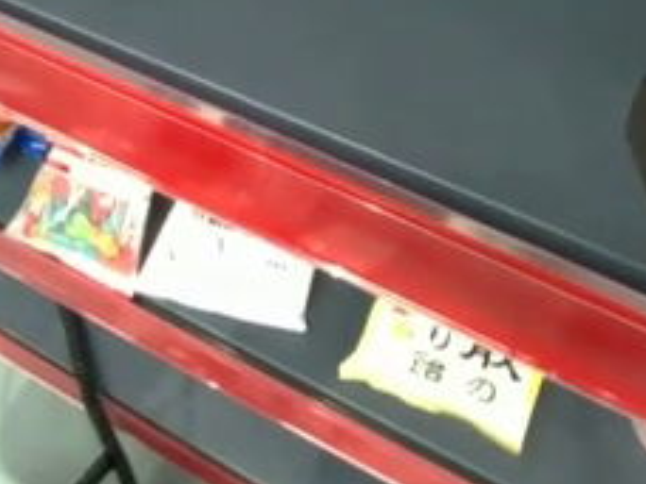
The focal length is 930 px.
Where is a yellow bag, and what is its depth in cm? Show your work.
Pixel: (417, 360)
Endpoints: (362, 337), (531, 409)
Apparent size = √((531 − 362)² + (409 − 337)²) = 184 px
Physical size ≈ 12.1 cm
Depth = focal length × physical size / apparent size = 930 × 12.1 / 184 = 61.2 cm
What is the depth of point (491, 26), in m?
0.31
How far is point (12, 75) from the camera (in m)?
0.36
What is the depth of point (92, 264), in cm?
74.4
